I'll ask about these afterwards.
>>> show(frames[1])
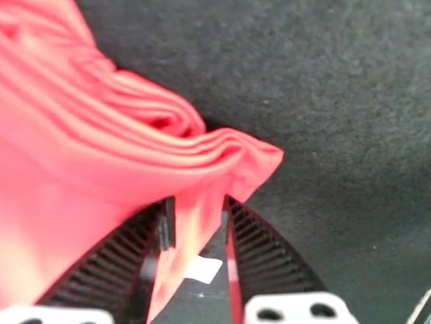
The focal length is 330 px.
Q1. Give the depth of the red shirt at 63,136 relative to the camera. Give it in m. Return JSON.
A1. {"estimate_m": 0.106}

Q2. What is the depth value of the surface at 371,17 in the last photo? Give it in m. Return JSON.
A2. {"estimate_m": 0.103}

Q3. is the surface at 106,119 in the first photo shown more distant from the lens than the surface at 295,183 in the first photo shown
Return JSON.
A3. {"estimate": false}

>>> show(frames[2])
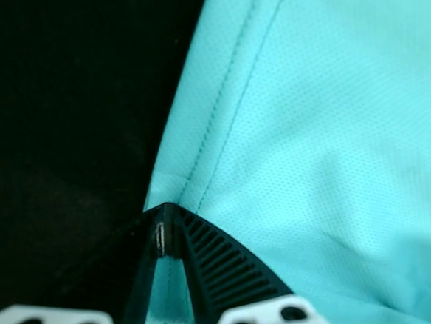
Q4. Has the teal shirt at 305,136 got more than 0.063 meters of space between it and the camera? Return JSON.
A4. {"estimate": true}

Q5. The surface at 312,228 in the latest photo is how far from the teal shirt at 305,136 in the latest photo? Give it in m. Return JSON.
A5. {"estimate_m": 0.044}

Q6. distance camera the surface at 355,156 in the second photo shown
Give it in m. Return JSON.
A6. {"estimate_m": 0.137}

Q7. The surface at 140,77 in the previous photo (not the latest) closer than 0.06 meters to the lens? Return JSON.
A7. {"estimate": false}

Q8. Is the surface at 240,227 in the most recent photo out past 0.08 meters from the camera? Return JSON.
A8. {"estimate": true}

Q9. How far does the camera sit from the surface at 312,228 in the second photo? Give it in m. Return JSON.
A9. {"estimate_m": 0.148}

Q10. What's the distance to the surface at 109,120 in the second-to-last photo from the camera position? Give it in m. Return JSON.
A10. {"estimate_m": 0.106}

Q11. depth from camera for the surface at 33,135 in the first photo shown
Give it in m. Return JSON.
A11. {"estimate_m": 0.107}

